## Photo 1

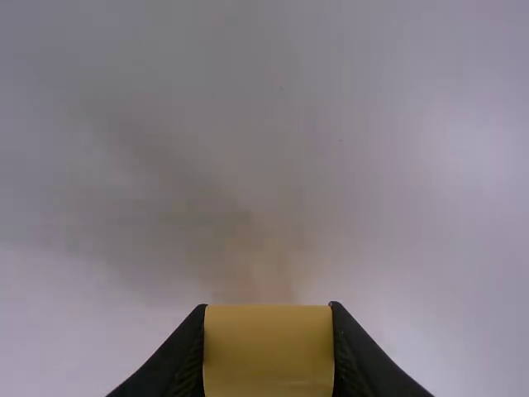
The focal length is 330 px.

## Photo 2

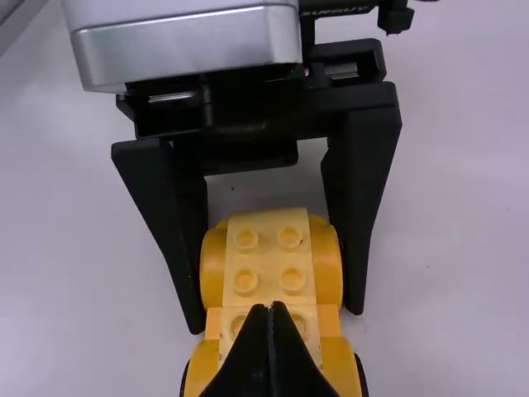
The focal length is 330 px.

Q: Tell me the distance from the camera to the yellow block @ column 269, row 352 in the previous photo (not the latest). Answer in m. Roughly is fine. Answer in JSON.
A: {"result_m": 0.08}
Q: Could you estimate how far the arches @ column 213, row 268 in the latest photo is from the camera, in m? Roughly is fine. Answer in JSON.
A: {"result_m": 0.12}
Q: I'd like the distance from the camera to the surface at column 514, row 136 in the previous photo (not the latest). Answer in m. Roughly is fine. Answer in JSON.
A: {"result_m": 0.09}
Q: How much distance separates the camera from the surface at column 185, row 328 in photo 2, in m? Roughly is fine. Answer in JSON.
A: {"result_m": 0.14}
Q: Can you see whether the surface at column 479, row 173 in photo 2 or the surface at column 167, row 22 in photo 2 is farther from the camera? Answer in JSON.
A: {"result": "surface at column 479, row 173 in photo 2"}
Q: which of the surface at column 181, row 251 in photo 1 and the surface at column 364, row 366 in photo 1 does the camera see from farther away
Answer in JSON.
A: {"result": "surface at column 181, row 251 in photo 1"}
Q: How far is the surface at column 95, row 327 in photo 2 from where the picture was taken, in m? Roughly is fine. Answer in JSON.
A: {"result_m": 0.14}
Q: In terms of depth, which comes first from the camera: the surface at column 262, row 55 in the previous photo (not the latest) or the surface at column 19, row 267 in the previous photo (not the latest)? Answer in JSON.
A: {"result": "surface at column 262, row 55 in the previous photo (not the latest)"}
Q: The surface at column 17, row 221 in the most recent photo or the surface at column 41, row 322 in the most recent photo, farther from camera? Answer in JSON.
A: {"result": "surface at column 17, row 221 in the most recent photo"}
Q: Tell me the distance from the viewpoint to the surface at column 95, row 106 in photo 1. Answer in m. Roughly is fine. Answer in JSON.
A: {"result_m": 0.08}
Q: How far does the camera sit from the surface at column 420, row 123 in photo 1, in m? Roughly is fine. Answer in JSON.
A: {"result_m": 0.09}
